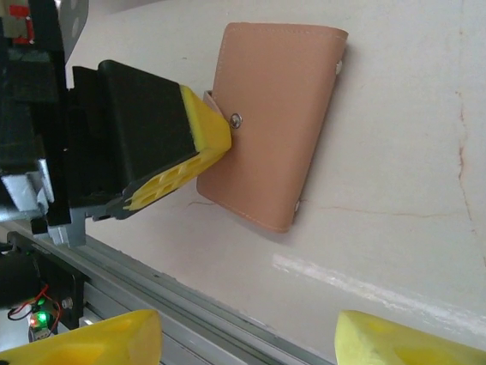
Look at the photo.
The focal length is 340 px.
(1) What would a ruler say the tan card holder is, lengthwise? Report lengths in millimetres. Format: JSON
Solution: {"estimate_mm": 104}
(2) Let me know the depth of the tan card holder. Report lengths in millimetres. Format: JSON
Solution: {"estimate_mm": 177}
